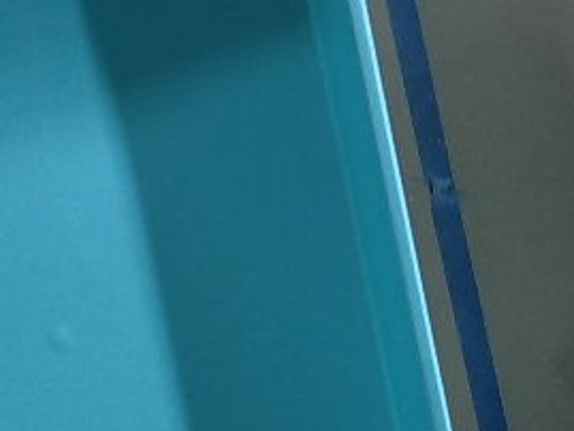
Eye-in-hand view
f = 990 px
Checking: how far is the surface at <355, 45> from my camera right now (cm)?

25 centimeters

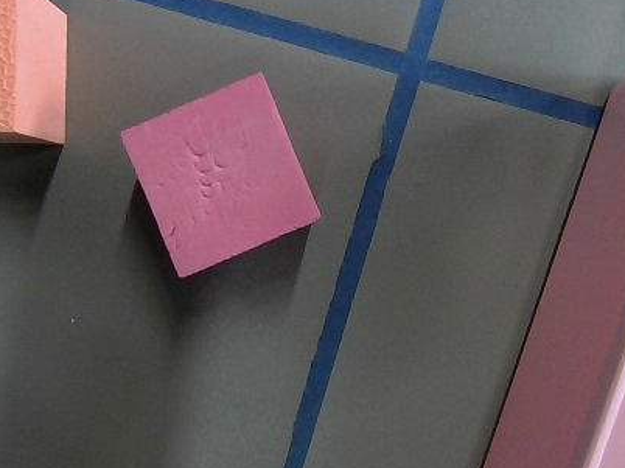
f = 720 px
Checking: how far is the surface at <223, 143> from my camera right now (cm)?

27 centimeters

